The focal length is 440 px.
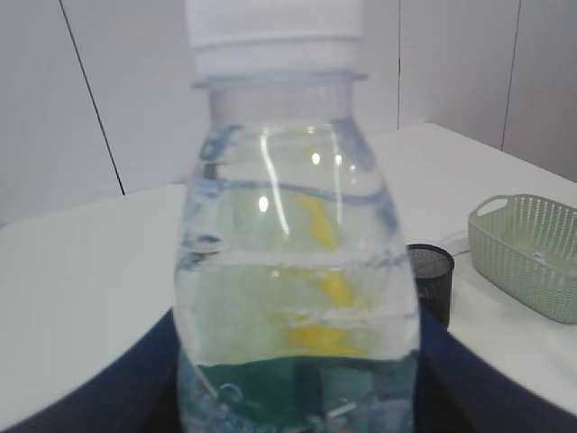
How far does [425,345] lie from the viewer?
87mm

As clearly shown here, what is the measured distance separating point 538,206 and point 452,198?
0.214 metres

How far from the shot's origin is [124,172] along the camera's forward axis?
1080 millimetres

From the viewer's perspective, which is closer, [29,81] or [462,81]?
[29,81]

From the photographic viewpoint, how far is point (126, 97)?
1.005 m

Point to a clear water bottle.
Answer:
[297, 270]

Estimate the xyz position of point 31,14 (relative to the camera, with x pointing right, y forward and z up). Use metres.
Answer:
(-0.503, 0.871, 0.364)

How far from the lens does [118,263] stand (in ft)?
2.833

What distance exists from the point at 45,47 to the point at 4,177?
1.005 ft

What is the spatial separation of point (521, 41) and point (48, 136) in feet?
4.106

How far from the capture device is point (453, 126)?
1331 mm

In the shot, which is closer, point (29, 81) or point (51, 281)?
point (51, 281)

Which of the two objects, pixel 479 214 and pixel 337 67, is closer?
pixel 337 67

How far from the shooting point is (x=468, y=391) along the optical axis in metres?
0.072

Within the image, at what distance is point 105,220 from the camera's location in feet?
3.368

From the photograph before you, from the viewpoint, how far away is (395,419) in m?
0.103

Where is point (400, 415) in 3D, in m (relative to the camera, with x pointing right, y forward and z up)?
(0.025, 0.101, -0.048)

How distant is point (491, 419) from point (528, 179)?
103.1 centimetres
